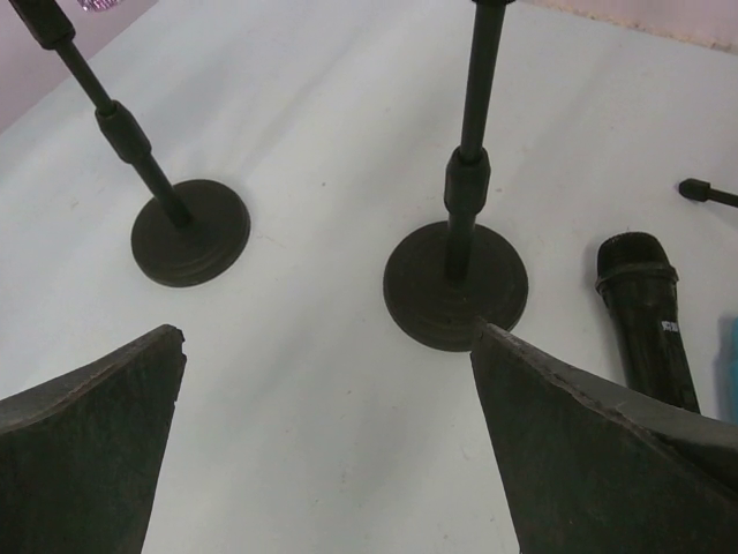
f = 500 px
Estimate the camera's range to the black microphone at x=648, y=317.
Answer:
It's 13.2 inches away.
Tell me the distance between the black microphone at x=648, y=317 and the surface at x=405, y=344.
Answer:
Roughly 6.4 inches.
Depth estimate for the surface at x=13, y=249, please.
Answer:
17.9 inches or so.
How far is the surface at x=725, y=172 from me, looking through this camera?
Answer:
The depth is 17.0 inches.
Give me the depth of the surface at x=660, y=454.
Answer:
Roughly 2.7 inches from the viewpoint.
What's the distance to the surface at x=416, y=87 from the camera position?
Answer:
Depth: 20.2 inches.
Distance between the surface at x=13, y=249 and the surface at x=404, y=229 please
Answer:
Estimated: 14.9 inches.
